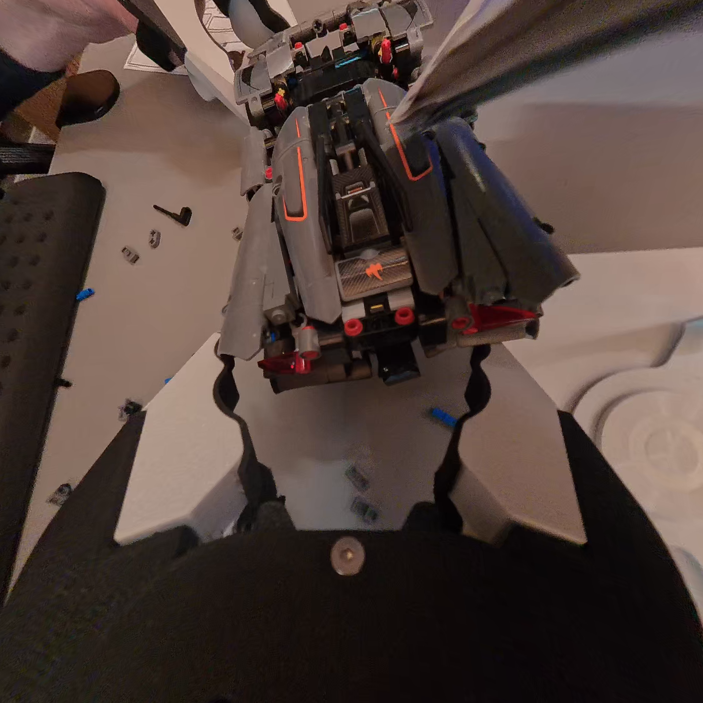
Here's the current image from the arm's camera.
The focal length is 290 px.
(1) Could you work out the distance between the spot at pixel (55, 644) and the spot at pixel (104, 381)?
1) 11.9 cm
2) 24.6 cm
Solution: 2
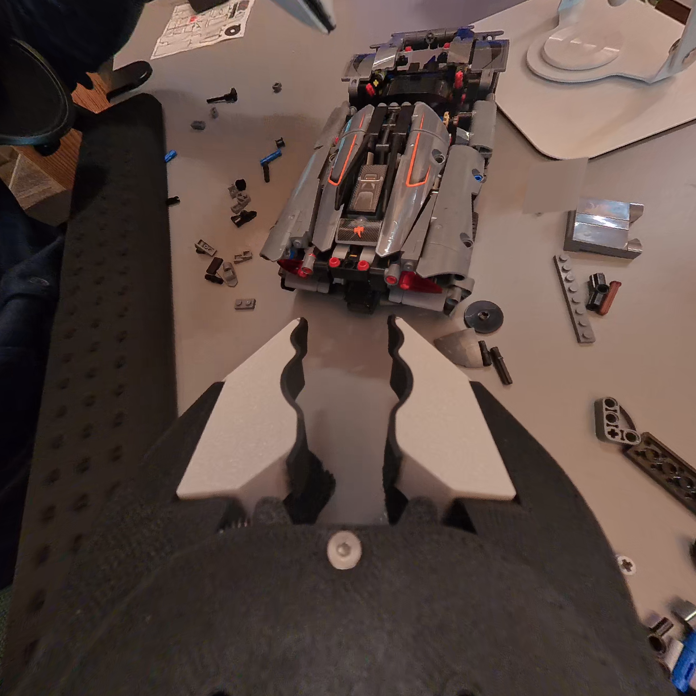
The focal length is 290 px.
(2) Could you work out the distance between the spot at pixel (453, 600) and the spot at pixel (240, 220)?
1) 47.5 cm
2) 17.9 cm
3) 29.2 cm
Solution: 3
